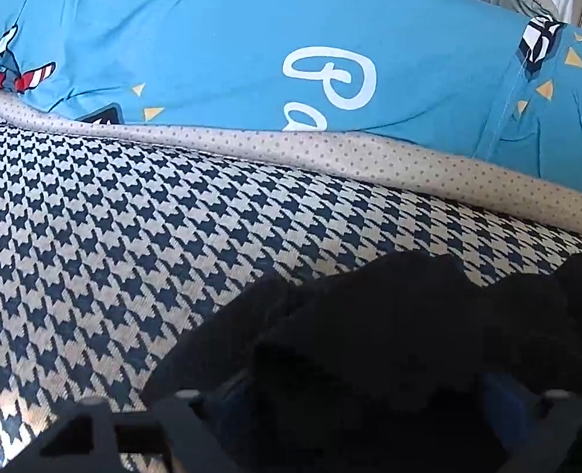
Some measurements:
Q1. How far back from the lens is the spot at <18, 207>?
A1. ~31.0cm.

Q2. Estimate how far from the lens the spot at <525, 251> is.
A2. ~31.4cm.

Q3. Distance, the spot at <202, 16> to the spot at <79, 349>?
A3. ~31.0cm.

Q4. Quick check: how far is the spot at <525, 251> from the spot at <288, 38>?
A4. ~27.5cm.

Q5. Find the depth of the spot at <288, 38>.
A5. ~36.5cm.

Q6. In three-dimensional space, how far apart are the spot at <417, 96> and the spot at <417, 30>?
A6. ~6.2cm.

